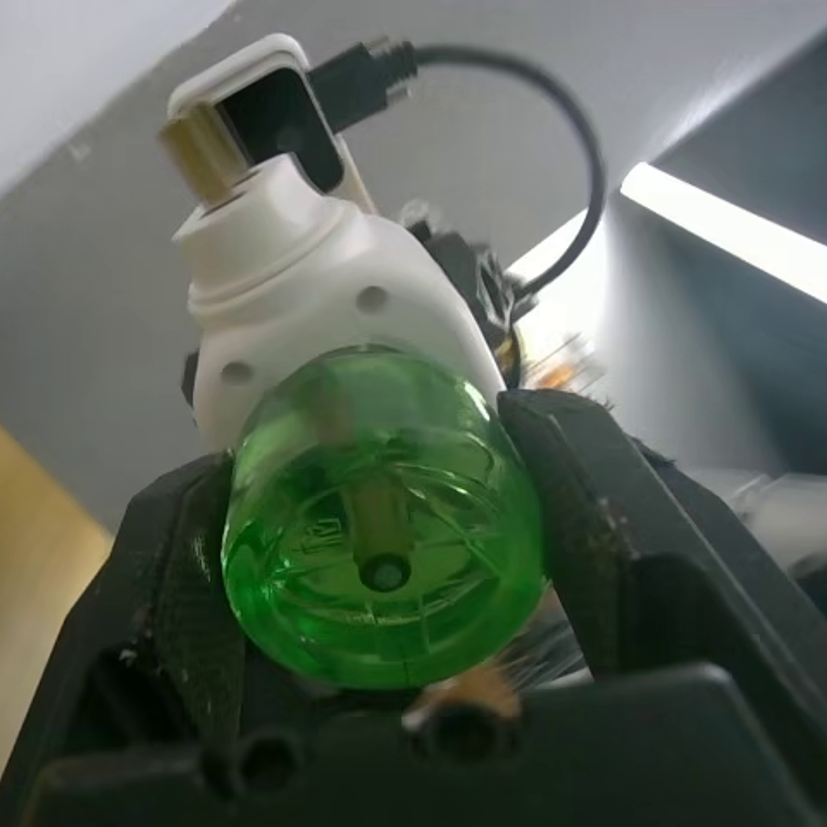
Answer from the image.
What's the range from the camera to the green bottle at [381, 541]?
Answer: 8.8 centimetres
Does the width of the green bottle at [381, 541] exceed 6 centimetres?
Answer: no
